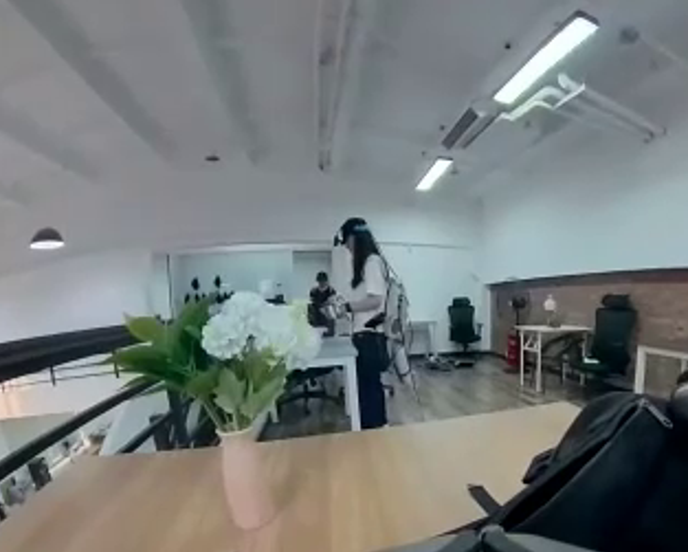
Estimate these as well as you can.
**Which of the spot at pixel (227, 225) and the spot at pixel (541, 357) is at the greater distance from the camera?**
spot at pixel (227, 225)

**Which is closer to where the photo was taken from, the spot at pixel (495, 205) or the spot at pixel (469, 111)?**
spot at pixel (469, 111)

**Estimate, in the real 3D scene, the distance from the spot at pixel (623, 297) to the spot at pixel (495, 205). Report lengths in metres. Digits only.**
2.94

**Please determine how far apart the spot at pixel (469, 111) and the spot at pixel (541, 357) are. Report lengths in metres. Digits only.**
2.76

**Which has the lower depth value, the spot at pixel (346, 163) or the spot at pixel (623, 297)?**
spot at pixel (623, 297)

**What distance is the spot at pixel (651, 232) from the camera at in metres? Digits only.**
2.28

